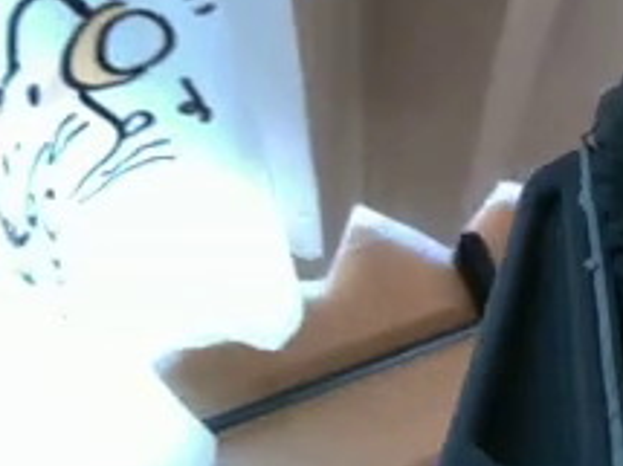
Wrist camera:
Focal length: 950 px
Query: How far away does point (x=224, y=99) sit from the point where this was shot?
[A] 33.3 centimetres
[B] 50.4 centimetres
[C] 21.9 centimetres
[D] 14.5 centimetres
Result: B
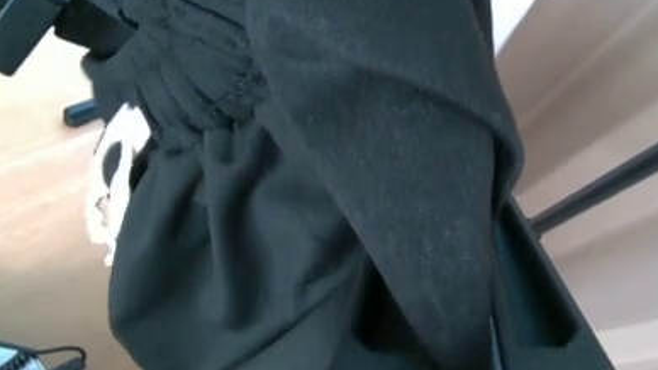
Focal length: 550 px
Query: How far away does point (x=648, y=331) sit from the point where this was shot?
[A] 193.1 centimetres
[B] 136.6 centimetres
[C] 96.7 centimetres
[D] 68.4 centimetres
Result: D
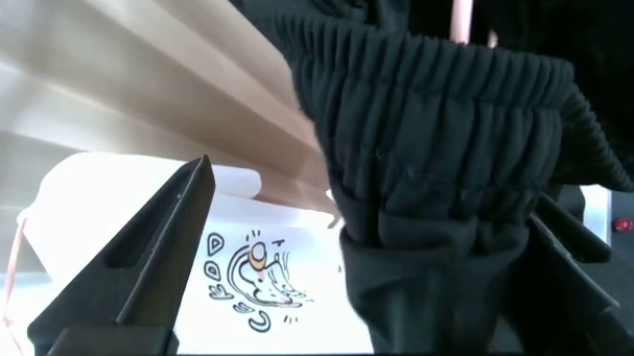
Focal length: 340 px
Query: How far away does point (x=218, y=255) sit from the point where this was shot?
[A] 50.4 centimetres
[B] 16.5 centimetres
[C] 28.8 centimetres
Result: A
